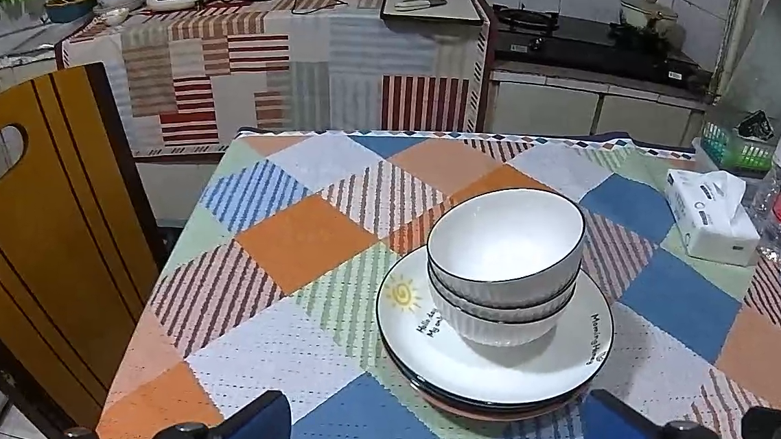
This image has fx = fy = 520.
<question>To be at the tissue pack at (x=705, y=202), must the white bowl at (x=506, y=248) go farther from the camera or closer to it?</question>
<answer>farther</answer>
<question>Assess: is the white bowl at (x=506, y=248) too wide for a finger spread of 170 mm? Reply YES or NO.</question>
<answer>NO</answer>
<question>To reach the white bowl at (x=506, y=248), which vertical direction in the picture must the plate at (x=545, y=369) travel?</question>
<answer>up</answer>
<question>To get to the white bowl at (x=506, y=248), must the tissue pack at (x=705, y=202) move right or left in the picture?</question>
<answer>left</answer>
